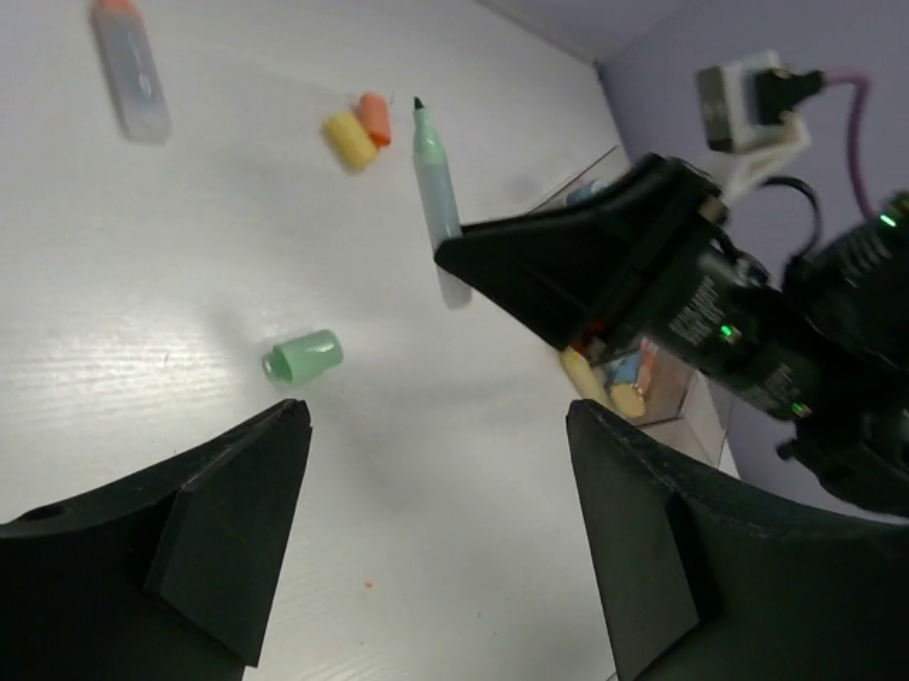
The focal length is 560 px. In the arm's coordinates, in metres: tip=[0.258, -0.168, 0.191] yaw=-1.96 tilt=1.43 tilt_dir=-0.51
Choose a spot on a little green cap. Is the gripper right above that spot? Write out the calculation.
Little green cap: at (303, 356)
Where the gripper would land: (201, 513)
Gap right in the image ≈ 0.032 m
Gap up in the image ≈ 0.090 m
Image right, in the arm's axes = (cos(yaw), sin(yaw)) = (cos(-1.96), sin(-1.96)) = (-0.379, -0.925)
Image up, in the arm's axes = (-sin(yaw), cos(yaw)) = (0.925, -0.379)
Move = gap right * image right + gap up * image up = 0.032 * (-0.379, -0.925) + 0.090 * (0.925, -0.379) = (0.071, -0.064) m
Target = tip + move = (0.258, -0.168) + (0.071, -0.064) = (0.329, -0.232) m
Distance to move = sqrt(0.071^2 + (-0.064)^2) = 0.096 m
Lined up (within 0.02 m)? 0.096 >= 0.02, so no
